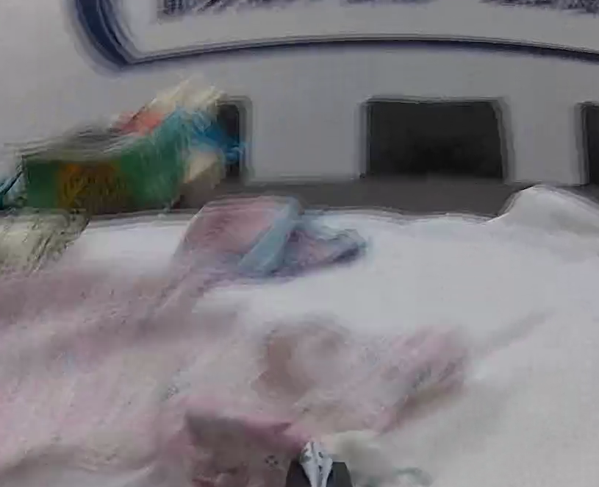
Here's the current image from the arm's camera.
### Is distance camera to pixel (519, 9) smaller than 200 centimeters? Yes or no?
no

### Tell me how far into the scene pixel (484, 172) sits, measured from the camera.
162 centimeters

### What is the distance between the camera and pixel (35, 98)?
284 centimeters

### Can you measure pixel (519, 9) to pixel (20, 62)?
269 centimeters

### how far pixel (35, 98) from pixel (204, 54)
104 centimeters

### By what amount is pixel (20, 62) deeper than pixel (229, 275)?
231 centimeters

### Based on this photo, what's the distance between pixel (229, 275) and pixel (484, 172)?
131 centimeters

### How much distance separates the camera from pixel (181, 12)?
263 centimeters

